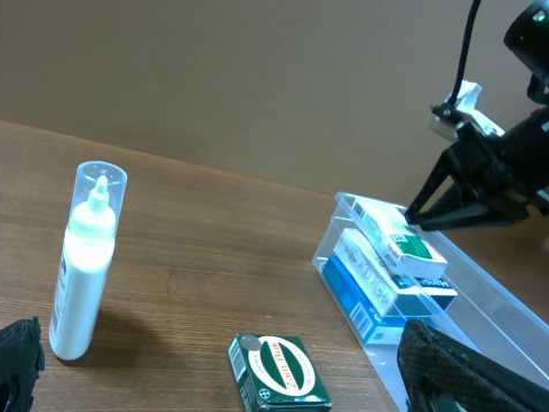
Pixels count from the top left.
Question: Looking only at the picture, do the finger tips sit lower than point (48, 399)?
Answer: No.

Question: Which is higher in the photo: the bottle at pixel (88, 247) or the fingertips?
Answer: The bottle at pixel (88, 247) is higher in the photo.

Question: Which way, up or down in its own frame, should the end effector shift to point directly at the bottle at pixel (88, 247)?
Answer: It's down in the gripper's frame.

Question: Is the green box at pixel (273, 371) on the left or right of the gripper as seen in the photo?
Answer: Should be right.

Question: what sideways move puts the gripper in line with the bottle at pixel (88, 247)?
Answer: Just about 7.9 centimeters to the left.

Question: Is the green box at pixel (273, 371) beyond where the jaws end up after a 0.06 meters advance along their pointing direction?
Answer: Yes.

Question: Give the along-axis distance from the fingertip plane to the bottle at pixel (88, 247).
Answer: 11.5 centimeters in the pointing direction.

